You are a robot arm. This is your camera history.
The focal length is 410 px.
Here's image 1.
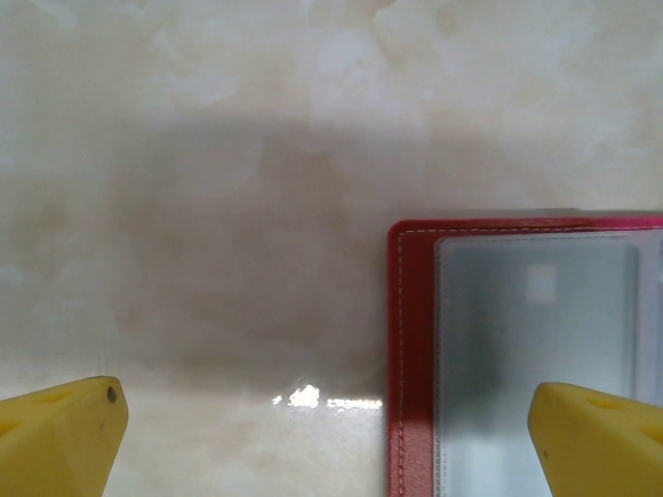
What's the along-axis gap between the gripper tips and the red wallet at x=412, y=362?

2.6 centimeters.

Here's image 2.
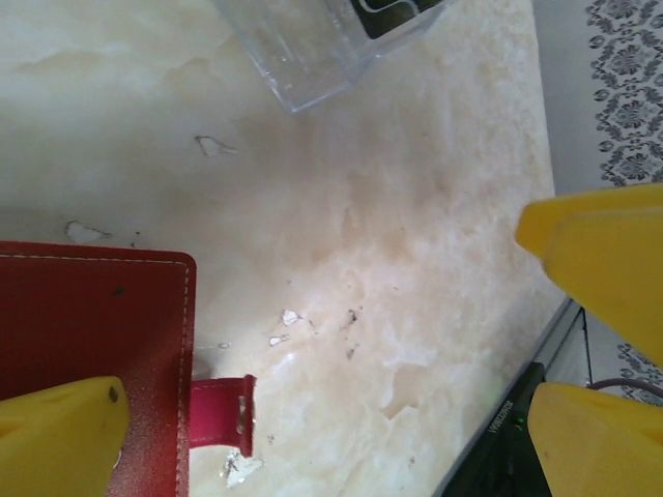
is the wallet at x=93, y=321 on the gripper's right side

Nope.

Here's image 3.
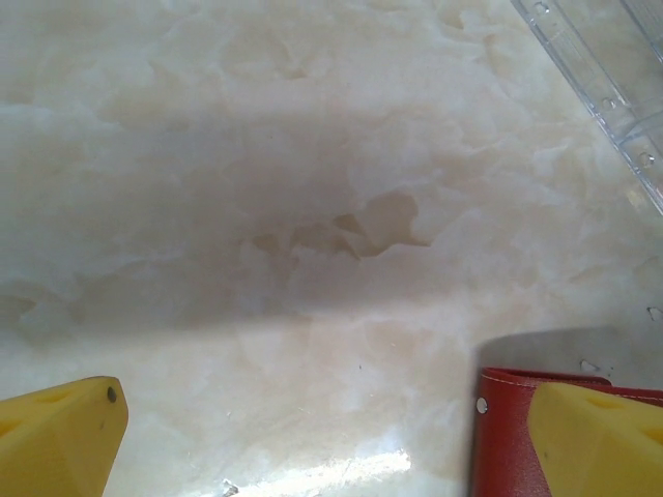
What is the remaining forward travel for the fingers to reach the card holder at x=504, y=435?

5.2 centimeters.

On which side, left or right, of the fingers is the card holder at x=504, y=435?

Right.

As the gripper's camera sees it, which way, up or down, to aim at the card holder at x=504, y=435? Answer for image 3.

Down.

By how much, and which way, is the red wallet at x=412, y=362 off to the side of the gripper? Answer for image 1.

Right: 2.6 centimeters.

